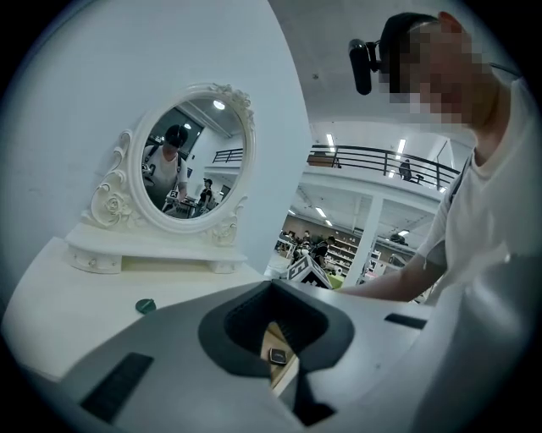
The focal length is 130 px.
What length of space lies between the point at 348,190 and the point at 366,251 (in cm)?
136.4

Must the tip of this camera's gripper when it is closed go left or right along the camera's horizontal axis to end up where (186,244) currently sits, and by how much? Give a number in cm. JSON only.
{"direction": "left", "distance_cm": 37.9}

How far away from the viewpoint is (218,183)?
60.6cm

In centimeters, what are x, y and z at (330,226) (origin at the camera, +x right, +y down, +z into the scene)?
(278.3, 39.7, 547.5)

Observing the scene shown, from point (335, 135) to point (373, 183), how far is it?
10.688 ft

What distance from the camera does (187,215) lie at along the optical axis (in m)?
0.509

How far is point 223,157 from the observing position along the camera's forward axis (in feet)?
1.915

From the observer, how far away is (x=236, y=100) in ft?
1.512

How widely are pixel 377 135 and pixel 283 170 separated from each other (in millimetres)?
4921

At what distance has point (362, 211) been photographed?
360.5 centimetres

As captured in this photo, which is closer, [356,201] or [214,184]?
[214,184]

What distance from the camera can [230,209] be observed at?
25.87 inches

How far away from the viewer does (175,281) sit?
0.373 meters

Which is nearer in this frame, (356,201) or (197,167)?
(197,167)

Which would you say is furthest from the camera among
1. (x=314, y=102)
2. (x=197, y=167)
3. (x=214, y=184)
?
(x=314, y=102)

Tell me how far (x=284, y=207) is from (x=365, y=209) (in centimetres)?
358.3

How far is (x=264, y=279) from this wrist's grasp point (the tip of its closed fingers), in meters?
0.669

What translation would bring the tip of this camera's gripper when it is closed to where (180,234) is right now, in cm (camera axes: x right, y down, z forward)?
(-38.7, 2.0, 37.2)

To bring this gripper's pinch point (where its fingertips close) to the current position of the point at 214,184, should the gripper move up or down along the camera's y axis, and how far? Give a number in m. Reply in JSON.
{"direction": "up", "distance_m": 0.215}

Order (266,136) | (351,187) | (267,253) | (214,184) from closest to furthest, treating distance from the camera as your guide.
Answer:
1. (214,184)
2. (266,136)
3. (267,253)
4. (351,187)

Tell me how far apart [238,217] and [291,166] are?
668 millimetres

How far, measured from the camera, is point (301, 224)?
5.730m

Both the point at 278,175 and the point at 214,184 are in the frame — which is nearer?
the point at 214,184

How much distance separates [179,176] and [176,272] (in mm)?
392

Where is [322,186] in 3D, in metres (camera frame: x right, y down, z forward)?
(1.332, -0.787, 3.045)

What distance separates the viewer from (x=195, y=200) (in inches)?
20.93

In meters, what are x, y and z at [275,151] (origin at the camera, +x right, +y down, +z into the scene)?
(0.043, -0.450, 0.816)
